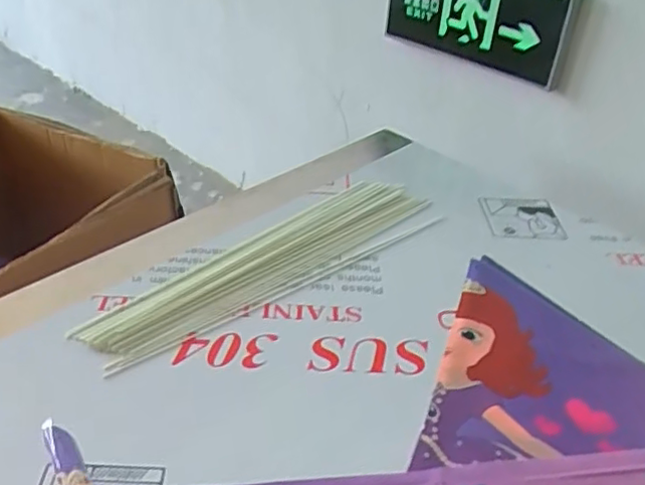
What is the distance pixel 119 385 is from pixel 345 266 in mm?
272

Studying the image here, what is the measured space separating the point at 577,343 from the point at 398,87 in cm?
81.7

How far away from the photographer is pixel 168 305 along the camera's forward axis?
25.63 inches

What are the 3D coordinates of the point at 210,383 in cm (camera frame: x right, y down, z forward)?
(-10.1, 12.7, 57.5)

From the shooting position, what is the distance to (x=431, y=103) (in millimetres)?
1300

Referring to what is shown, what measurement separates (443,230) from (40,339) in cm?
47.3

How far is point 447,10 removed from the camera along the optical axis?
1.114 metres

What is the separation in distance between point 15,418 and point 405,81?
0.973m

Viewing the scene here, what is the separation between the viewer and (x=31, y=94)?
2080 mm

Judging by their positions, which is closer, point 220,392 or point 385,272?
point 220,392

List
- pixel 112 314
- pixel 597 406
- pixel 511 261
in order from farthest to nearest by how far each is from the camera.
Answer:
pixel 511 261 → pixel 112 314 → pixel 597 406

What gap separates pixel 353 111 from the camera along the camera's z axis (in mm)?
1428

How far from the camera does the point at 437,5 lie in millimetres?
1112

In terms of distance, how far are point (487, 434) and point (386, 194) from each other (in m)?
0.373

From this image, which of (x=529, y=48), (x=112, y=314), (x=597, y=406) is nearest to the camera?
(x=597, y=406)

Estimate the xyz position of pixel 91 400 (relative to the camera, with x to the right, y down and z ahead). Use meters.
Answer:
(-0.201, 0.138, 0.554)

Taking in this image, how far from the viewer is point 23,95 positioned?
6.947ft

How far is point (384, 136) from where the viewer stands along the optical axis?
0.971m

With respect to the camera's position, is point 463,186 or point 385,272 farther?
point 463,186

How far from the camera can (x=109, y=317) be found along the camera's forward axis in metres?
0.631

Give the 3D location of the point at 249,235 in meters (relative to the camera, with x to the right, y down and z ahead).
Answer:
(-0.085, -0.008, 0.747)

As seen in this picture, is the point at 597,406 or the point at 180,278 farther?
the point at 180,278

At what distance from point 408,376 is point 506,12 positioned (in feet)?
2.355
